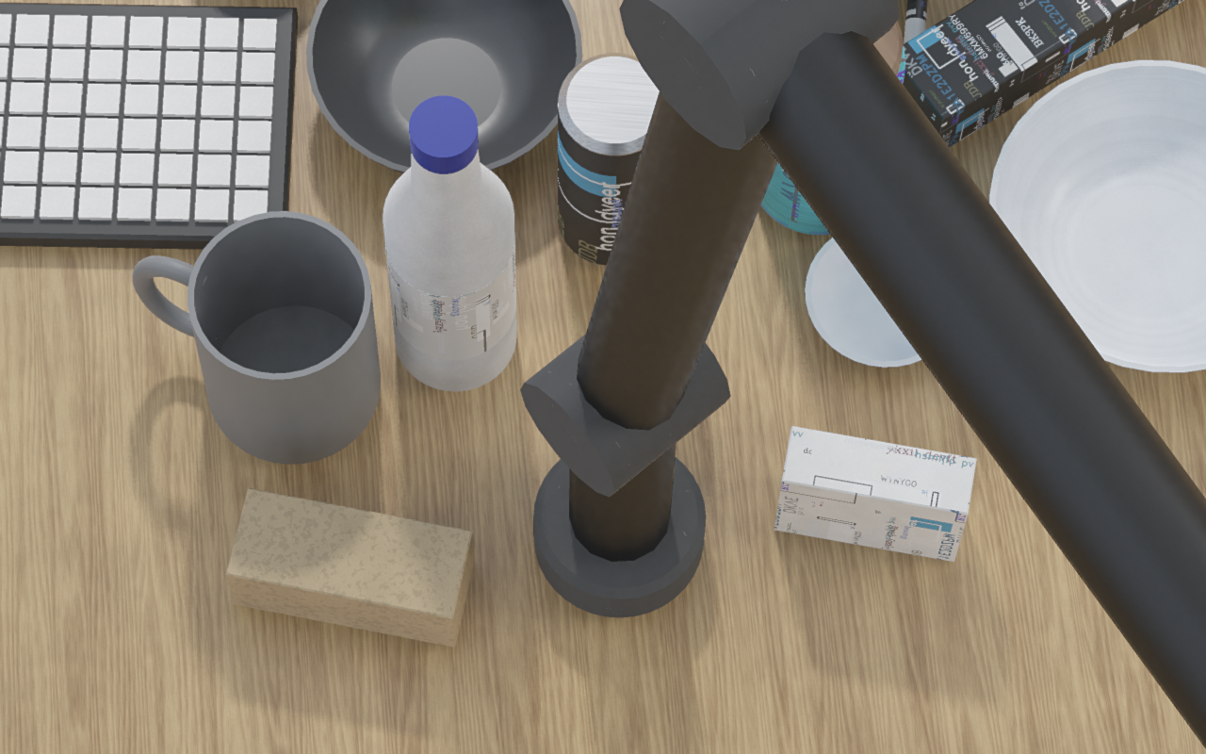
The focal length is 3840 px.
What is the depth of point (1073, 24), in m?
1.903
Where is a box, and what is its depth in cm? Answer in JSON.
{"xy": [350, 566], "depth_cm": 178.9}
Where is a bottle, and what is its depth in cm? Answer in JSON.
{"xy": [450, 254], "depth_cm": 173.1}
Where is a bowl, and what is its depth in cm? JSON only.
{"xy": [438, 57], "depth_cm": 193.5}
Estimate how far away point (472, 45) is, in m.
1.937
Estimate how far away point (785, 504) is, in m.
1.810
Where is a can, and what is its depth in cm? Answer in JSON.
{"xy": [599, 148], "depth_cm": 177.5}
